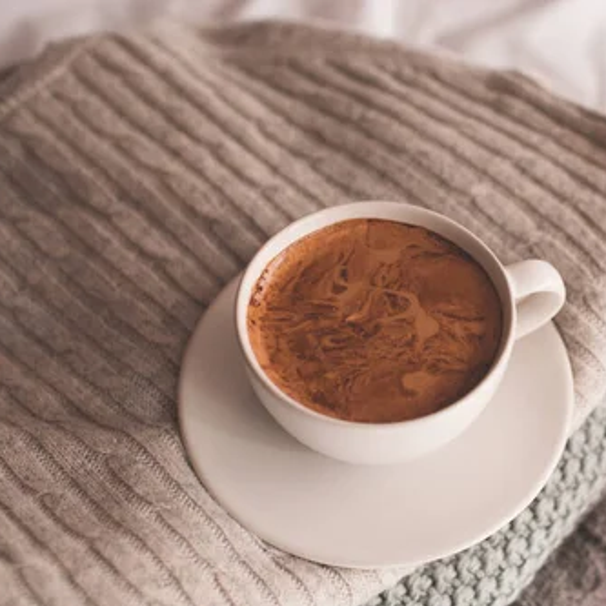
Estimate the distance from the camera to the cup handle. Measure in centimeters. Return JSON.
Answer:
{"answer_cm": 58.0}
Estimate the distance from the camera to the white coffee cup. Measure in centimeters. Return JSON.
Answer:
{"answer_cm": 53.7}
Estimate the distance from the camera to pixel 33,206. Measure in centimeters. Return JSON.
Answer:
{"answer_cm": 66.1}
